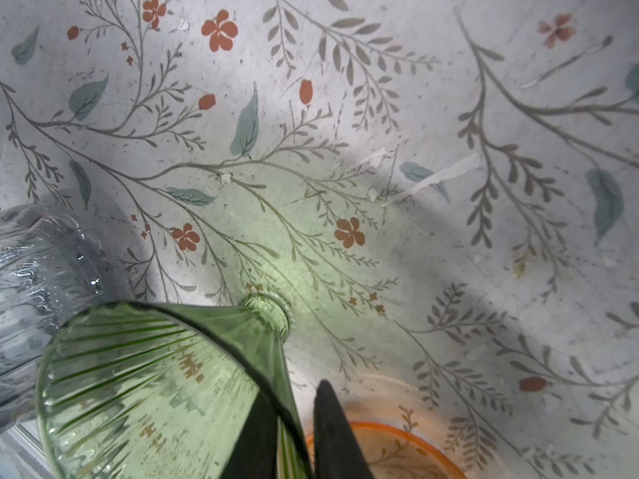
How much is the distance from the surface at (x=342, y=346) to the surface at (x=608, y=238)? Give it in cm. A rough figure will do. Around 12 centimeters, point to point.
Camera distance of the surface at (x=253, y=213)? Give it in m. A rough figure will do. Roughly 0.15 meters.
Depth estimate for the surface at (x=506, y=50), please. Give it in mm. Depth: 115 millimeters.
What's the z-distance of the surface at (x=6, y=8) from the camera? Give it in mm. I'd say 145 millimeters.
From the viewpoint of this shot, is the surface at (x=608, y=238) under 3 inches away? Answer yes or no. No.
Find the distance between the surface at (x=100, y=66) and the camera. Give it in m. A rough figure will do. The depth is 0.14 meters.
